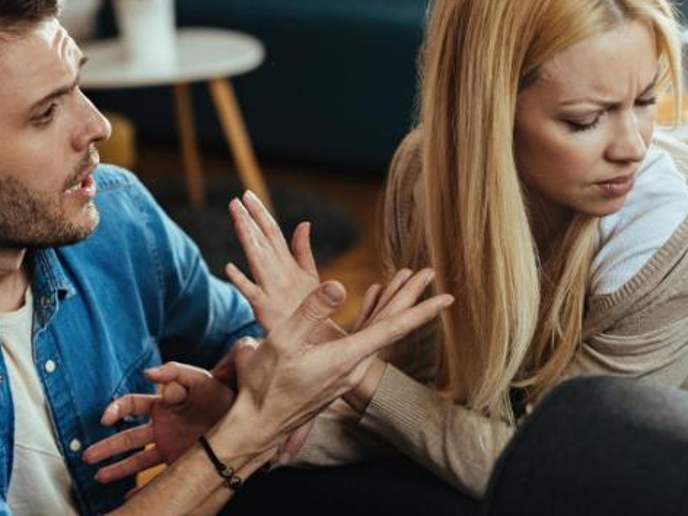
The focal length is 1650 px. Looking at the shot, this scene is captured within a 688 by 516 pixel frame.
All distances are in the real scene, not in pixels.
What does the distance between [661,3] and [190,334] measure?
2.03 ft

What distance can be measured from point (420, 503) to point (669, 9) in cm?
49

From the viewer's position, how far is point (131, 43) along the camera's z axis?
424 centimetres

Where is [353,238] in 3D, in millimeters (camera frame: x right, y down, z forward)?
(23, -49, 4117)

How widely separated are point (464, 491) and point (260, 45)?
3340mm

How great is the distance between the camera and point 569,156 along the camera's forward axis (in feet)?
4.73

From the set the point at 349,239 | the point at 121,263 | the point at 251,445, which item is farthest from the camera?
the point at 349,239

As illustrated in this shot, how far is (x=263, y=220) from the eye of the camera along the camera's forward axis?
1470 millimetres

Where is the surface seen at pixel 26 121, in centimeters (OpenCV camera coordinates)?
(-28, -12, 145)

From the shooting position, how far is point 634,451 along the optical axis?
831mm

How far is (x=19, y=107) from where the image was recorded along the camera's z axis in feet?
4.74

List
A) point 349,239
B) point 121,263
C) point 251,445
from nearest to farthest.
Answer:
point 251,445 < point 121,263 < point 349,239

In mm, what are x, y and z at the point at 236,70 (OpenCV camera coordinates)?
(-268, -468, 4123)

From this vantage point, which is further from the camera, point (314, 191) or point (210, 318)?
point (314, 191)

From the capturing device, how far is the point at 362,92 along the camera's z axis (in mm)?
4688

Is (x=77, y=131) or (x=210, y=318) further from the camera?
(x=210, y=318)

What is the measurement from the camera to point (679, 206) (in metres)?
1.48

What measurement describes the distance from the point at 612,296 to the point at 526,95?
19 centimetres

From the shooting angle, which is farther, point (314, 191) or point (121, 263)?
point (314, 191)

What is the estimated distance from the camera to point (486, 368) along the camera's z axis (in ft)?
4.87

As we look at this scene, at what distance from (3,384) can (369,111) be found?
3.24 meters

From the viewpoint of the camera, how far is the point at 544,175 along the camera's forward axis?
4.83ft

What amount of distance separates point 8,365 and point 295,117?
340cm
